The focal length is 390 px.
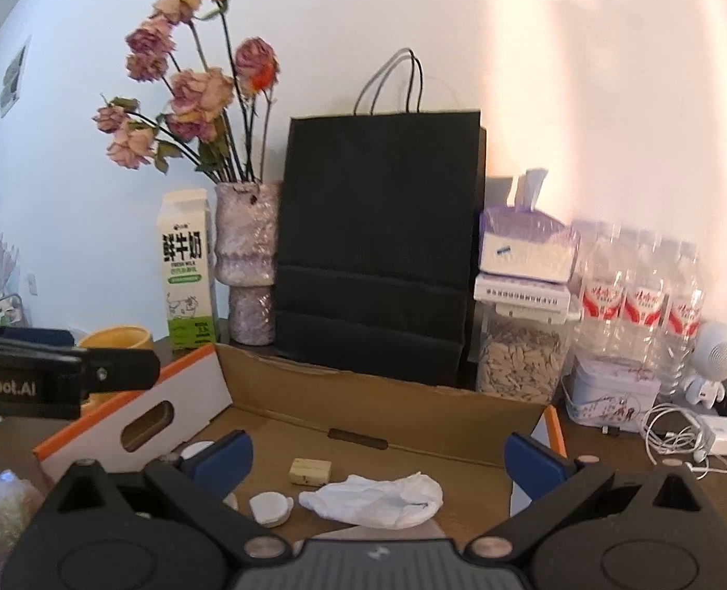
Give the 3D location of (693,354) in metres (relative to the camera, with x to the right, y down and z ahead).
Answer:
(0.451, 0.064, 0.382)

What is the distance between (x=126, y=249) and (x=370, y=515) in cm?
89.1

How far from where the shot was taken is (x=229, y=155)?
496mm

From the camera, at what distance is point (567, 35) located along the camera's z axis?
401mm

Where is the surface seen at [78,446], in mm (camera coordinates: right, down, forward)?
(-214, 103, 213)

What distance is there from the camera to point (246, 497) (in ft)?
0.870

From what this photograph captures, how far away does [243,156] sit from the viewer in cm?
51.4

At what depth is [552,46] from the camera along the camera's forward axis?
41.5 cm

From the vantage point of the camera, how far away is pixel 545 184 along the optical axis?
0.468m

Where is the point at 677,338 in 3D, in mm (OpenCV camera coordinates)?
(413, 42, 384)

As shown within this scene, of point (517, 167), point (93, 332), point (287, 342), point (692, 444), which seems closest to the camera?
point (692, 444)

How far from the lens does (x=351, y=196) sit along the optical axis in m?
0.461

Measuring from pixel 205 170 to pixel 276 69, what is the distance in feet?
0.721

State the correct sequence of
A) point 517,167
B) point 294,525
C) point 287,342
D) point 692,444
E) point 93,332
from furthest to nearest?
point 287,342 > point 517,167 > point 93,332 > point 692,444 > point 294,525

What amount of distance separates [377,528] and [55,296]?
4.656 feet

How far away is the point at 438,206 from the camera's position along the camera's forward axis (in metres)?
0.414

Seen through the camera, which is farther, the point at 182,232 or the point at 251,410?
the point at 182,232

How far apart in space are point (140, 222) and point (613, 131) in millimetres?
925

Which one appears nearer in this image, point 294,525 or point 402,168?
point 294,525

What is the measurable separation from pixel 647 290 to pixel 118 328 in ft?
2.185

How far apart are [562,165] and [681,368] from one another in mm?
326

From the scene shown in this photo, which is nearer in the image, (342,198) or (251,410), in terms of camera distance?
(251,410)

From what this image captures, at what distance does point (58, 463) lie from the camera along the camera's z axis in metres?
0.192
